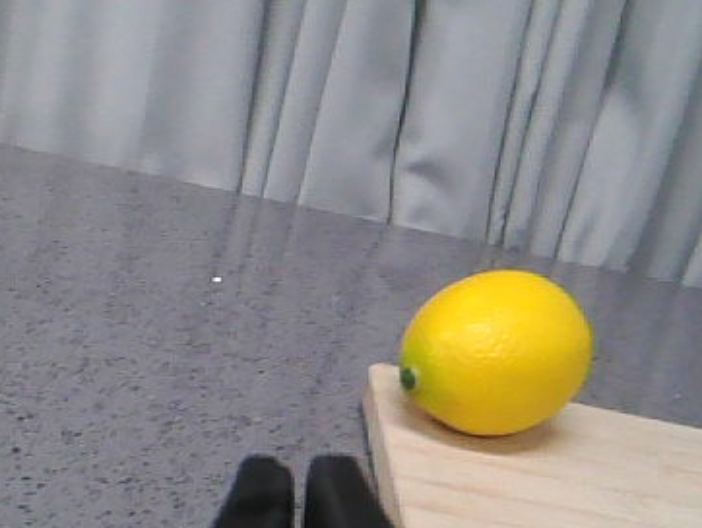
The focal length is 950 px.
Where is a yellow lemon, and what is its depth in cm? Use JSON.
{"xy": [497, 350], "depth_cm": 37.1}
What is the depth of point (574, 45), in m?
0.72
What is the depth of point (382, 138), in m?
0.75
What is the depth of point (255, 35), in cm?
71.6
